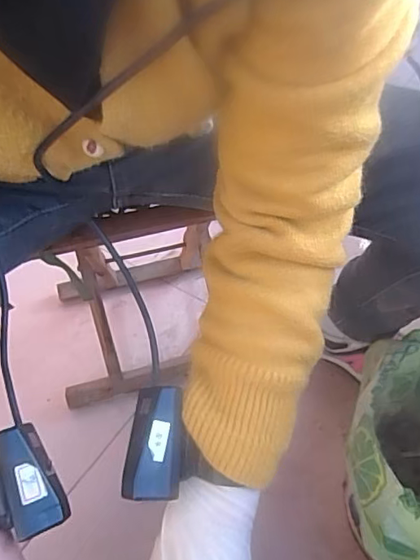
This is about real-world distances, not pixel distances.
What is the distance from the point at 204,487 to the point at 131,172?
11.10 inches

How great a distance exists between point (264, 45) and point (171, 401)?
0.747 ft

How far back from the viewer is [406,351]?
561 millimetres

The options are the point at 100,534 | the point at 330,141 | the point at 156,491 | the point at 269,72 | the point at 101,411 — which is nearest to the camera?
the point at 269,72

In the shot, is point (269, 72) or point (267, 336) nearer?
point (269, 72)

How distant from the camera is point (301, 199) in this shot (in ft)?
1.021

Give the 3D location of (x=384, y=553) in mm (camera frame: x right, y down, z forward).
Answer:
(161, 251, 486)

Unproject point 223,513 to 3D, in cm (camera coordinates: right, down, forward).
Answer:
(0.9, 14.8, 33.7)

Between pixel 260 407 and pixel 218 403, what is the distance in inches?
1.10

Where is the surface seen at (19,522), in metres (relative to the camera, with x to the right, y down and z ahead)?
(-0.121, 0.154, 0.339)

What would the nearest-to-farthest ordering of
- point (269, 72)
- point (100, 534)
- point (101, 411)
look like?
point (269, 72), point (100, 534), point (101, 411)

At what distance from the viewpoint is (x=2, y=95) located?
241 millimetres

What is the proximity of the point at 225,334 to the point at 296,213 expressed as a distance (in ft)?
0.314

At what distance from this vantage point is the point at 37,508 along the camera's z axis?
34.2 centimetres

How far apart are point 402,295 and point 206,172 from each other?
0.775ft

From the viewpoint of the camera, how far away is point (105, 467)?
2.311 feet

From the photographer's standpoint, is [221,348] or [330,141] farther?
[221,348]

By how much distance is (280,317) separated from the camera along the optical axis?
0.334 m

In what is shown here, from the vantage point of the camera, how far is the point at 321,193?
309mm

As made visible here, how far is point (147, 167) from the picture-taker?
478mm

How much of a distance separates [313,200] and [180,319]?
22.27 inches

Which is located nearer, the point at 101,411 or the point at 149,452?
the point at 149,452

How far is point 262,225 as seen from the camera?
333 mm
